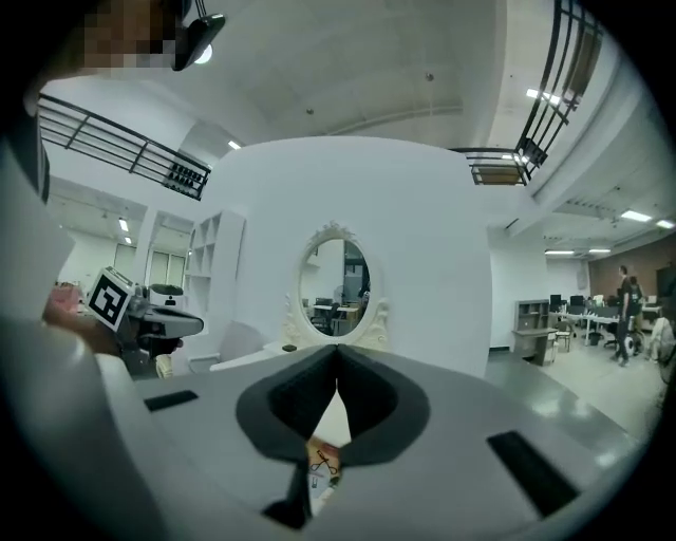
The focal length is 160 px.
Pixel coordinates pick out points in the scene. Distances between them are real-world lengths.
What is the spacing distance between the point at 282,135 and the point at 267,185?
4607mm

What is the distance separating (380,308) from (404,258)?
0.896 ft

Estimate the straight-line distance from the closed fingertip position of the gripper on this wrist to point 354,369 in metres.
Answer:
0.029

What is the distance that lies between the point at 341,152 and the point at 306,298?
1.084 metres

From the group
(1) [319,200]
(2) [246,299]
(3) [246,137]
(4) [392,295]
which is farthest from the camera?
(3) [246,137]

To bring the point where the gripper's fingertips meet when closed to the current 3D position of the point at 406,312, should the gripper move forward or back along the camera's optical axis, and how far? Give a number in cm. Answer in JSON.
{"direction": "forward", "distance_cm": 61.3}

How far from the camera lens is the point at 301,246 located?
3.447ft

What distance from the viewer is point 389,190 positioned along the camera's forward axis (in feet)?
2.760

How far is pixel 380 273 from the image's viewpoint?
79.6 cm

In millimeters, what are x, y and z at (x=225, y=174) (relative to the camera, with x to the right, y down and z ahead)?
(-1765, -1488, 2007)

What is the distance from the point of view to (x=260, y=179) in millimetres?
1470

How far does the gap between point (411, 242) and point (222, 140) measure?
582.2 cm

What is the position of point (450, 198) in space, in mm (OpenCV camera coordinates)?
(602, -374, 699)

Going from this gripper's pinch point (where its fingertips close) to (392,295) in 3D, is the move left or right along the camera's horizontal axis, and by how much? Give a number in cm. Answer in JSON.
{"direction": "right", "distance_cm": 28.2}

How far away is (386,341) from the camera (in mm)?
716

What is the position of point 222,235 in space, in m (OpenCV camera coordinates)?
(-1.053, -0.308, 1.266)

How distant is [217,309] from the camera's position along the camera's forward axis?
1197mm

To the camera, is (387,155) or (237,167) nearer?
(387,155)

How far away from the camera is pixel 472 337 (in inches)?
22.60

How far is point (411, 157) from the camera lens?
0.817 meters

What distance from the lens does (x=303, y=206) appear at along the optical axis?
1102 mm

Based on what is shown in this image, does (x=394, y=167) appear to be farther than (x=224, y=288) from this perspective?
No

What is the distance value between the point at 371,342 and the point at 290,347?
47.1 centimetres

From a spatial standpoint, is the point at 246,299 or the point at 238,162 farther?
the point at 238,162

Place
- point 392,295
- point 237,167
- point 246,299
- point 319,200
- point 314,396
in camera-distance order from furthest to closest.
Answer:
point 237,167, point 246,299, point 319,200, point 392,295, point 314,396

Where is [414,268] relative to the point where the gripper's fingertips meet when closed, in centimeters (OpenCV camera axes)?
(38.7, -5.1, 62.7)

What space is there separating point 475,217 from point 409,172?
0.447 metres
